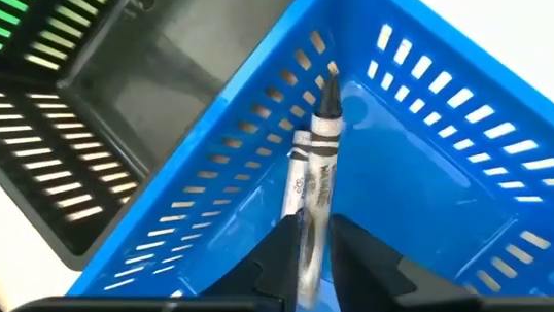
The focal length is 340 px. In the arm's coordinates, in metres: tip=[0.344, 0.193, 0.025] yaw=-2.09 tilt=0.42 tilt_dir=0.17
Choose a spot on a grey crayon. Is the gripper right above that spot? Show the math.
Grey crayon: at (324, 165)
Where the gripper would land: (317, 226)
Offset right in the image ≈ 0.004 m
Offset up in the image ≈ 0.019 m
Image right, in the arm's axes = (cos(yaw), sin(yaw)) = (cos(-2.09), sin(-2.09)) = (-0.496, -0.868)
Image up, in the arm's axes = (-sin(yaw), cos(yaw)) = (0.868, -0.496)
Move = offset right * image right + offset up * image up = 0.004 * (-0.496, -0.868) + 0.019 * (0.868, -0.496) = (0.015, -0.013) m
Target = tip + move = (0.344, 0.193) + (0.015, -0.013) = (0.359, 0.180) m
Length of the move = sqrt(0.015^2 + (-0.013)^2) = 0.01985 m
Lined up (within 0.02 m)? 0.01985 < 0.02, so yes
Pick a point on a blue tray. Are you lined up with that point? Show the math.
Blue tray: at (478, 181)
Where the gripper would land: (317, 226)
Offset right in the image ≈ 0.056 m
Offset up in the image ≈ 0.013 m
Image right, in the arm's axes = (cos(yaw), sin(yaw)) = (cos(-2.09), sin(-2.09)) = (-0.496, -0.868)
Image up, in the arm's axes = (-sin(yaw), cos(yaw)) = (0.868, -0.496)
Move = offset right * image right + offset up * image up = 0.056 * (-0.496, -0.868) + 0.013 * (0.868, -0.496) = (-0.016, -0.055) m
Target = tip + move = (0.344, 0.193) + (-0.016, -0.055) = (0.328, 0.138) m
Length of the move = sqrt((-0.016)^2 + (-0.055)^2) = 0.057 m
Lined up (within 0.02 m)? 0.057 >= 0.02, so no
